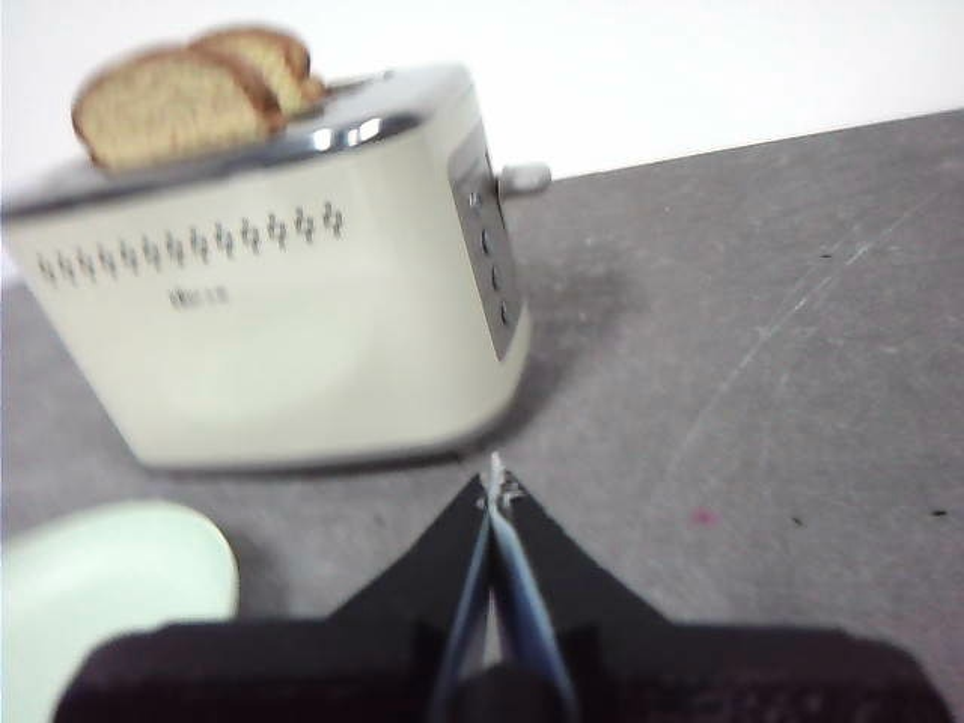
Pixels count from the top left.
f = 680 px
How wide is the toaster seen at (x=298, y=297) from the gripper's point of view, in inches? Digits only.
6.7
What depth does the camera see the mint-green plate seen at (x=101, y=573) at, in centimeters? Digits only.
35.1
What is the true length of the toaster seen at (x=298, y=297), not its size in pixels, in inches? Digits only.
9.6
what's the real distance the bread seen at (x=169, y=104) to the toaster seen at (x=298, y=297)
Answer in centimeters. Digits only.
10.6
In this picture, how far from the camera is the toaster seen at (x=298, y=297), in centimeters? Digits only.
31.9
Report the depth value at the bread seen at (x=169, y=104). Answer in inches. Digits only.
12.4
